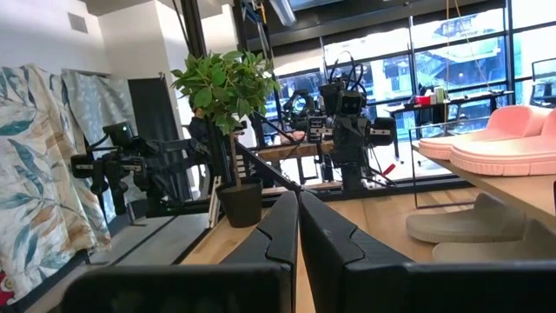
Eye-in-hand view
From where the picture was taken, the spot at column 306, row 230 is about nine centimetres away.
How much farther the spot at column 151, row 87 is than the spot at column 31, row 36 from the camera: ninety-six centimetres.
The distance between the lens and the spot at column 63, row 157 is two hundred forty-two centimetres.
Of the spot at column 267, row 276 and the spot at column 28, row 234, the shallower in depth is the spot at column 267, row 276.
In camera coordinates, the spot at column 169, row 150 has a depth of ninety-four centimetres.
